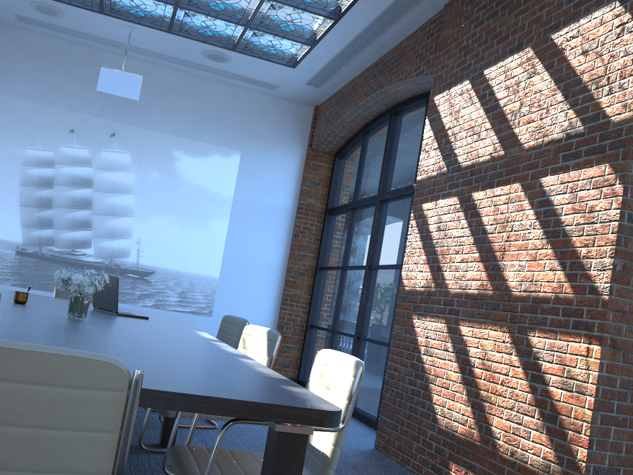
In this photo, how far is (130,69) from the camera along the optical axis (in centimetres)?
860

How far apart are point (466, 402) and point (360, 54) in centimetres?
438

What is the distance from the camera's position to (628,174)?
11.2 ft

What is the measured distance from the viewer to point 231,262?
8892 millimetres

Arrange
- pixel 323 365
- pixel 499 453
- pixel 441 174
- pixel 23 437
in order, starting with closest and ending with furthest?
pixel 23 437 → pixel 323 365 → pixel 499 453 → pixel 441 174

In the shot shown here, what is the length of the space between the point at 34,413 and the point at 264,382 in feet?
3.37

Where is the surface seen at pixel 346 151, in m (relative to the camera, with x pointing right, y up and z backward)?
(0.42, 1.21, -9.05)

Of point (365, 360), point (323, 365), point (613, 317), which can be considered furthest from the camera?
point (365, 360)

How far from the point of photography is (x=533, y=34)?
4467 millimetres

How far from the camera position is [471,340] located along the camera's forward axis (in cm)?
441

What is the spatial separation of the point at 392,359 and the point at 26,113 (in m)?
5.75

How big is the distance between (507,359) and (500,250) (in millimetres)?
741

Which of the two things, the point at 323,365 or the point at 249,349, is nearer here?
the point at 323,365

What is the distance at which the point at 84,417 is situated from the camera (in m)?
1.36

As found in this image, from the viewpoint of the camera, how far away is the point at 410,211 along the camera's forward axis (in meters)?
6.73

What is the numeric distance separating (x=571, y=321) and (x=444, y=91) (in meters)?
2.66

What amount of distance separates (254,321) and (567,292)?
5.86 metres

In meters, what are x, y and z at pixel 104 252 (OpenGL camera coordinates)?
(-2.79, -0.20, -8.35)

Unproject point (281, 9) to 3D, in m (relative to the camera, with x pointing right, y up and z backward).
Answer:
(-0.35, 2.29, -6.54)

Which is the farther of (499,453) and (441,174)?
(441,174)

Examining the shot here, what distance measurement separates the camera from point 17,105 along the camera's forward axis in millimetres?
8114

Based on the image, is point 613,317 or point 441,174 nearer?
point 613,317

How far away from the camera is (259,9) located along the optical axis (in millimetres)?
6584
